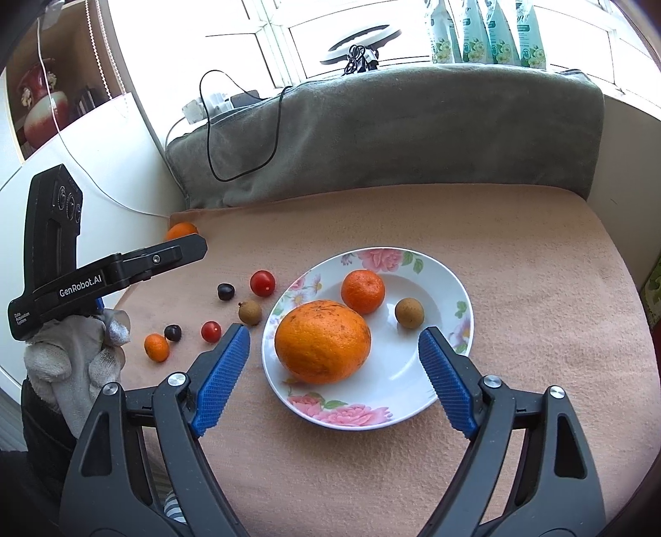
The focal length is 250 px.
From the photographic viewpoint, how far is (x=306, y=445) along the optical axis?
161 millimetres

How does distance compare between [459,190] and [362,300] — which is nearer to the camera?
[362,300]

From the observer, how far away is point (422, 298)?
0.725ft

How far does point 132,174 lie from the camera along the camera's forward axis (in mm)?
416

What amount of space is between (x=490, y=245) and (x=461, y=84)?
205 millimetres

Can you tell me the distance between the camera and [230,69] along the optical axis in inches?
27.25

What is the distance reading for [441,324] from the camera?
0.629 ft

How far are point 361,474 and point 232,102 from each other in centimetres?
56.7

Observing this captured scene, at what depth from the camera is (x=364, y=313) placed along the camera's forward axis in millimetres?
232

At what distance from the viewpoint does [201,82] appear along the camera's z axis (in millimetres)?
360

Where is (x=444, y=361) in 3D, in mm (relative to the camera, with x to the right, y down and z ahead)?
(43, 39, 86)

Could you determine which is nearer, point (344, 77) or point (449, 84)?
point (449, 84)

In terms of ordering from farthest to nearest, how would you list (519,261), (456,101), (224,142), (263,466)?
(224,142) → (456,101) → (519,261) → (263,466)

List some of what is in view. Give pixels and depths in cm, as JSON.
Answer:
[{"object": "plate", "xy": [448, 289], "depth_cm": 20.3}]

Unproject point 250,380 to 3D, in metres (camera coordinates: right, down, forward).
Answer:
(-0.079, 0.115, 0.219)

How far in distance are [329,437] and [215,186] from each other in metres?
0.52

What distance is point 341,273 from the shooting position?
26.7 centimetres

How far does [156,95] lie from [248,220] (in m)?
0.43
